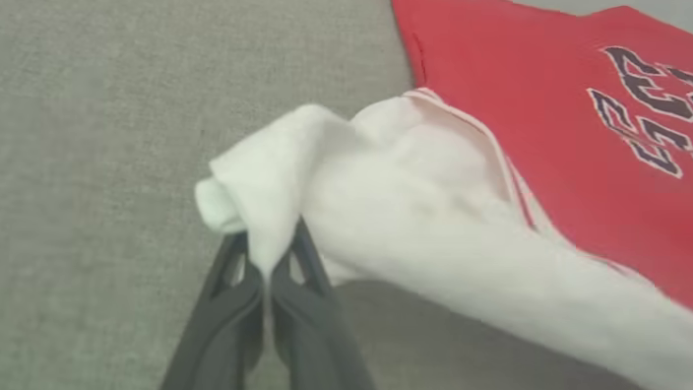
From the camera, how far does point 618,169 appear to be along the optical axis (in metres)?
0.237

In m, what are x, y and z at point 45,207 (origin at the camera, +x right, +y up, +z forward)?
(-0.098, -0.004, 0.147)

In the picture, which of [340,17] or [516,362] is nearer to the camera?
[516,362]

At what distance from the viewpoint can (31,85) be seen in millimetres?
179

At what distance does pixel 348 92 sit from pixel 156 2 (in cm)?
11.4

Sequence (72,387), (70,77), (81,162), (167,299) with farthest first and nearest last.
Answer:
1. (70,77)
2. (81,162)
3. (167,299)
4. (72,387)

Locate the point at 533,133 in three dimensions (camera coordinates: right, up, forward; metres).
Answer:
(0.087, 0.029, 0.239)

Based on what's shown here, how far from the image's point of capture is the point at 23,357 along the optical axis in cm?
12.0

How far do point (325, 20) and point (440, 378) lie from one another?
0.199 m

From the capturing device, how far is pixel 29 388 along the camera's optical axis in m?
0.116

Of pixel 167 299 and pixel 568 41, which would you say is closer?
pixel 167 299

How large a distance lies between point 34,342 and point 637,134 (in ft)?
0.923

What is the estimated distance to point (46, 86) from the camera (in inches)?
7.11

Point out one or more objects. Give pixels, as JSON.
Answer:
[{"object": "garment", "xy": [646, 142]}]

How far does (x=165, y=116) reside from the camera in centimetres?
18.6

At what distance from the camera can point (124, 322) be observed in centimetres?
13.3

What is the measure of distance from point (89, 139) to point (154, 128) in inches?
0.95

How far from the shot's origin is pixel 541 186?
21.4 cm
